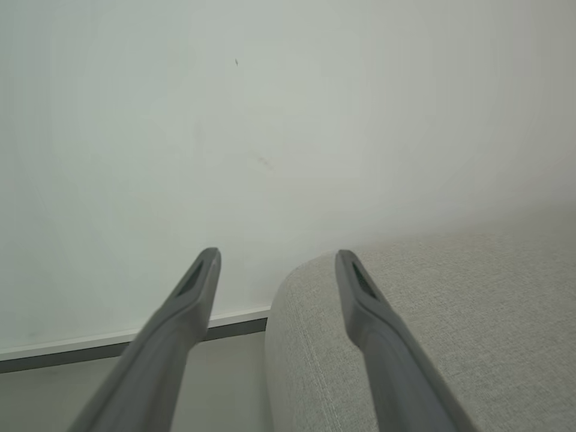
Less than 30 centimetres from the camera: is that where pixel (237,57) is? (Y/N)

N.

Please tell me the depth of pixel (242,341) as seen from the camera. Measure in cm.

69.5 centimetres.

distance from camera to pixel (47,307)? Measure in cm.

59.0 centimetres.

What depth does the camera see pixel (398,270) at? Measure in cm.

32.6 centimetres.

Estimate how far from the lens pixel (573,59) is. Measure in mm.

597 millimetres.

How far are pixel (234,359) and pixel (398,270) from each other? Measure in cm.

49.0 centimetres.

